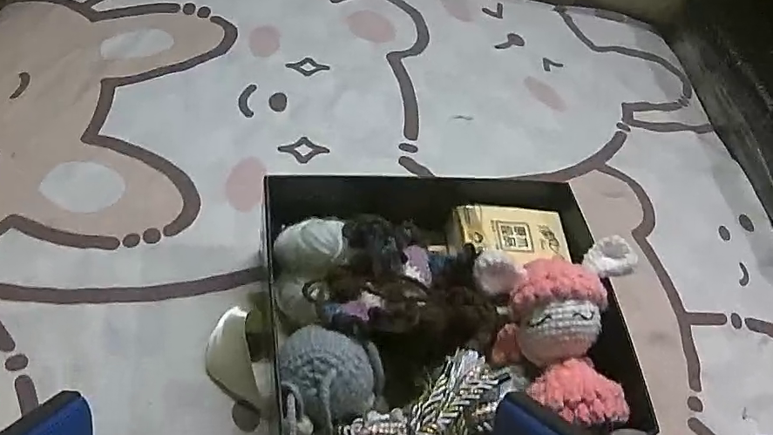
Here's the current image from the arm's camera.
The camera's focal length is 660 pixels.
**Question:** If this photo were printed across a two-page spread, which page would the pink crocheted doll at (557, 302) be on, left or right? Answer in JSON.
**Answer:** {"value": "right"}

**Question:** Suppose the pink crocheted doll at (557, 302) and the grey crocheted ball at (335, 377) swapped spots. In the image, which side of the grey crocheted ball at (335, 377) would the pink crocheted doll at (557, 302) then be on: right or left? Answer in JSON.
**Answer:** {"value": "left"}

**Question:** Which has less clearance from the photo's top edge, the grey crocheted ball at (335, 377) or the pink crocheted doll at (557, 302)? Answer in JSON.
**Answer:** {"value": "the pink crocheted doll"}

